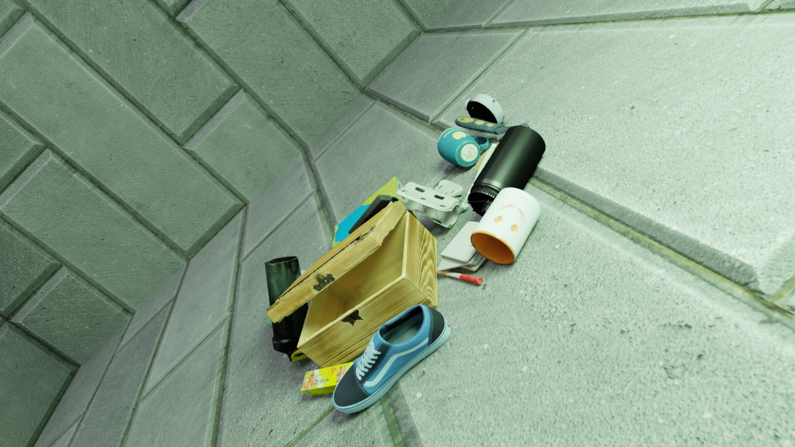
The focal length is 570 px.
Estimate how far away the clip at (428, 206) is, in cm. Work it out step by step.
Opposite edges: (401, 187), (464, 210)
True size across the line of sight ≈ 14.3 cm
Apparent size = sqrt((464 - 401)^2 + (210 - 187)^2) = 67 px
Distance = focal length * true size / apparent size = 570 * 14.3 / 67 = 121.7 cm
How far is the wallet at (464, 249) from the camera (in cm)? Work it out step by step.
Opposite edges: (473, 221), (473, 272)
True size across the line of sight ≈ 9.3 cm
Apparent size = 272 - 221 = 51 px
Distance = focal length * true size / apparent size = 570 * 9.3 / 51 = 103.9 cm
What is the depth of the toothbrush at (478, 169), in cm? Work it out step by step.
Opposite edges: (491, 143), (462, 209)
True size across the line of sight ≈ 14.8 cm
Apparent size = sqrt((491 - 462)^2 + (209 - 143)^2) = 72 px
Distance = focal length * true size / apparent size = 570 * 14.8 / 72 = 117.2 cm
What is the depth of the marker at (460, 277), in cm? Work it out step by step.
Opposite edges: (437, 271), (482, 282)
True size across the line of sight ≈ 8.4 cm
Apparent size = sqrt((482 - 437)^2 + (282 - 271)^2) = 46 px
Distance = focal length * true size / apparent size = 570 * 8.4 / 46 = 104.1 cm
